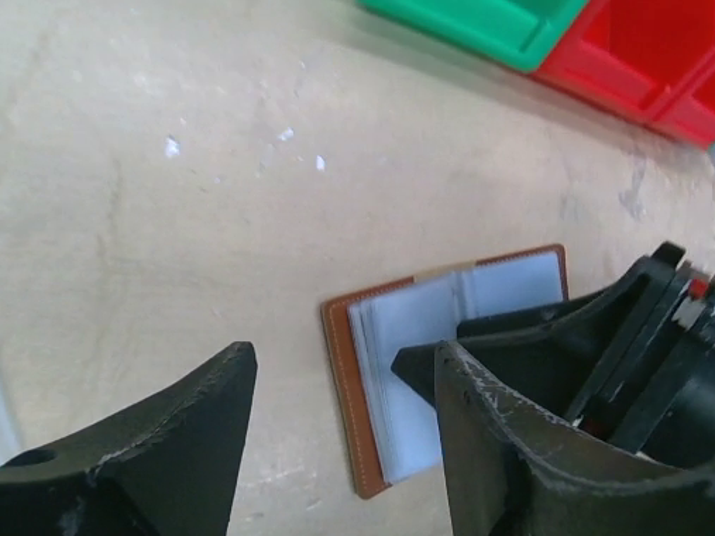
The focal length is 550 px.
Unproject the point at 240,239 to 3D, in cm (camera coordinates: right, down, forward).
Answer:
(-5.3, -1.3, 24.9)

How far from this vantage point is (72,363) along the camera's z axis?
0.699 ft

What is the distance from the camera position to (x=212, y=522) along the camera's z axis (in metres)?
0.11

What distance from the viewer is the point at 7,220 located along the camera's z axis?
203 millimetres

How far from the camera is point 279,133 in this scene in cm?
26.0

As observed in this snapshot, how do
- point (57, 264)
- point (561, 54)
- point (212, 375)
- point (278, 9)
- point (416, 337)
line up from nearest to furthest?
point (212, 375) → point (57, 264) → point (278, 9) → point (416, 337) → point (561, 54)

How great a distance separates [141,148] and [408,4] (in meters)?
0.14

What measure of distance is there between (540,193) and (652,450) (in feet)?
0.64

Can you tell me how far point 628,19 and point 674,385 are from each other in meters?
0.31

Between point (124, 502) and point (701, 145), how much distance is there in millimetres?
480

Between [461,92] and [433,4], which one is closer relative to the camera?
[433,4]

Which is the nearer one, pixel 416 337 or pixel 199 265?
pixel 199 265

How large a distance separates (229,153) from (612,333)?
0.17 m

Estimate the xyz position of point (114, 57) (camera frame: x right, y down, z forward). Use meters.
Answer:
(-0.098, -0.086, 0.223)

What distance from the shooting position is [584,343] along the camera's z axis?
0.20 metres

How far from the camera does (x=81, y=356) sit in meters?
0.21

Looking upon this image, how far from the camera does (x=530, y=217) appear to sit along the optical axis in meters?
0.35

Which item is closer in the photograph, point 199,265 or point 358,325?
point 199,265

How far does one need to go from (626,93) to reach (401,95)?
0.17m

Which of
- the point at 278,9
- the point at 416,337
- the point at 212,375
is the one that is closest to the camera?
the point at 212,375

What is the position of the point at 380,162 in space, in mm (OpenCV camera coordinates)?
(12, -56, 290)

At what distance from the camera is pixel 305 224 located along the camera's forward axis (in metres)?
0.27

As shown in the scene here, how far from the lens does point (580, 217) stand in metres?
0.38
